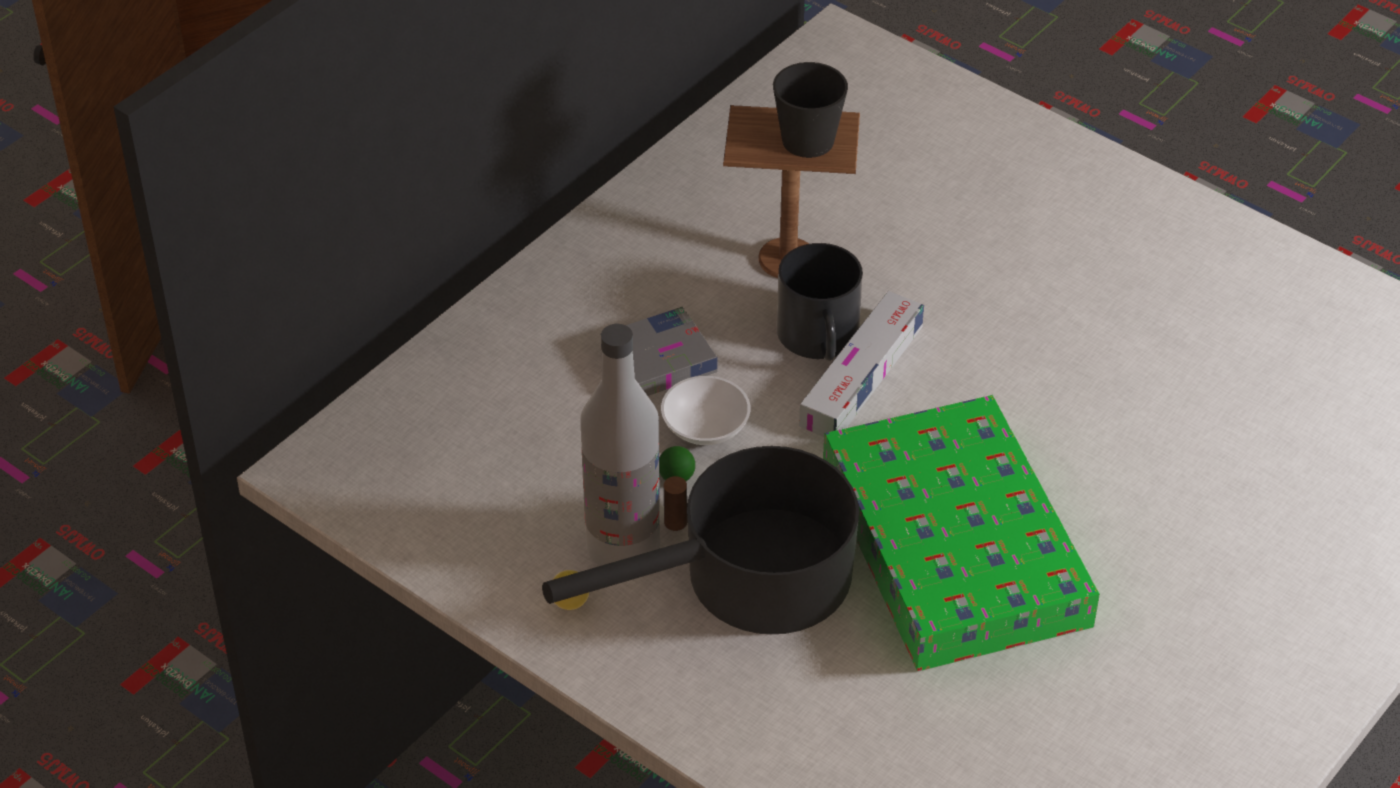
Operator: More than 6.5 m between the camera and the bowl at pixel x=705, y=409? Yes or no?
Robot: No.
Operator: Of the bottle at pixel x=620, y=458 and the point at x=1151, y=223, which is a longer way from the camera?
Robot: The point at x=1151, y=223.
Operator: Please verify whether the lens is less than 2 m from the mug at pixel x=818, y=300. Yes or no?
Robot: No.
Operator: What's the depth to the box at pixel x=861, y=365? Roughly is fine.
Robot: 2.8 m.
